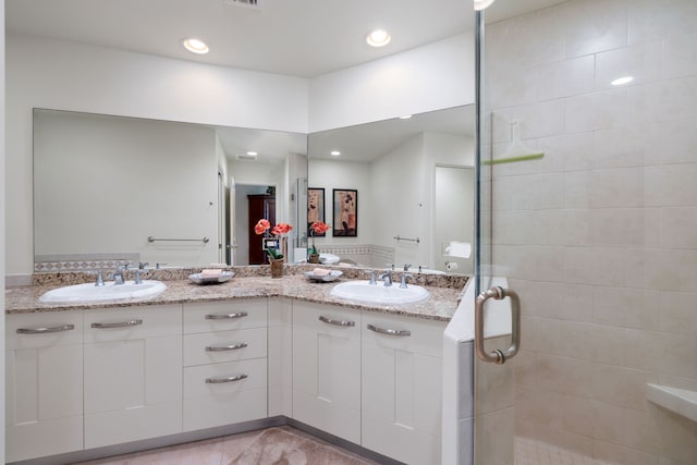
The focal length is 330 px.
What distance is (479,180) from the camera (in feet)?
3.64

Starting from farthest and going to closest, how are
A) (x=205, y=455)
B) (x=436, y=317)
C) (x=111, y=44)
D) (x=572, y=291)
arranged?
(x=111, y=44) > (x=205, y=455) > (x=436, y=317) > (x=572, y=291)

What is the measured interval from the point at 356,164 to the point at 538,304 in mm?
1588

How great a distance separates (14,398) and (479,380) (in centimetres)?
214

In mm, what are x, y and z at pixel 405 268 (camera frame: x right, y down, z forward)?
(388, 244, 2229)

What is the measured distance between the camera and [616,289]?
42.7 inches

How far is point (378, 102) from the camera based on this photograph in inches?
92.0

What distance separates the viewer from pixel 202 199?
7.96 feet

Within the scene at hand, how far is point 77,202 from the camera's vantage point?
7.12ft

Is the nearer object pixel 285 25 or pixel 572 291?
pixel 572 291

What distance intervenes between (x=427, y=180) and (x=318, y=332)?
3.82 ft

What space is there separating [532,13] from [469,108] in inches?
24.1

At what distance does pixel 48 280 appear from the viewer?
2109 millimetres

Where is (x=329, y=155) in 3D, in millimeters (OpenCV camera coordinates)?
(-146, -593, 2521)

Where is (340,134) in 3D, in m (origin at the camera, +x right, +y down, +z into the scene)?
(-0.06, -0.74, 2.48)

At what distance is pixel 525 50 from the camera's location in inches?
55.9

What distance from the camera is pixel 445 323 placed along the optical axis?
4.87ft

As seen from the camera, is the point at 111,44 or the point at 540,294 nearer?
the point at 540,294

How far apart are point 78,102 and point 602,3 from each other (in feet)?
9.35

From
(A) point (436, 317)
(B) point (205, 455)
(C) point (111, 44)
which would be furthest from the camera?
(C) point (111, 44)

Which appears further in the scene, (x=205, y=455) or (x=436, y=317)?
(x=205, y=455)

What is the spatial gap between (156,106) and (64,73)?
535 millimetres

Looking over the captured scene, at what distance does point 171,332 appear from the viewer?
70.7 inches
